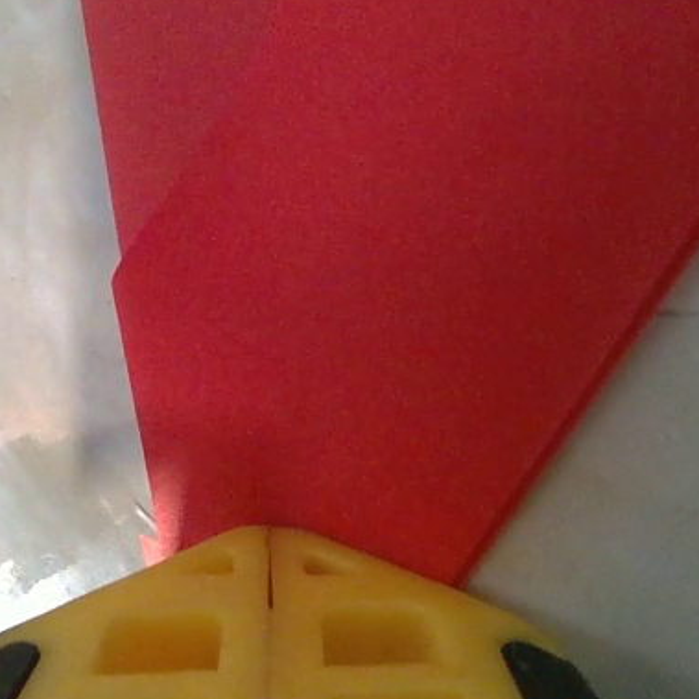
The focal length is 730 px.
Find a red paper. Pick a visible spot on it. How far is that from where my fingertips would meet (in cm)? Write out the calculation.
Where the fingertips would meet: pixel (267, 566), depth ≈ 9.3 cm
Red paper: pixel (533, 54), depth ≈ 5.2 cm
Forward = object depth - fingertip depth = 5.2 - 9.3 = -4.1 cm
Right of the fingertips ≈ 1.9 cm
Down from the fingertips ≈ -5.3 cm
Straight-line distance = √(forward² + right² + down²) = √((-4.1)² + 1.9² + (-5.3)²) = 7.0 cm
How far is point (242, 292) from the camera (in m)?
0.082
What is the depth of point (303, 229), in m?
0.073
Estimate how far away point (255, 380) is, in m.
0.085
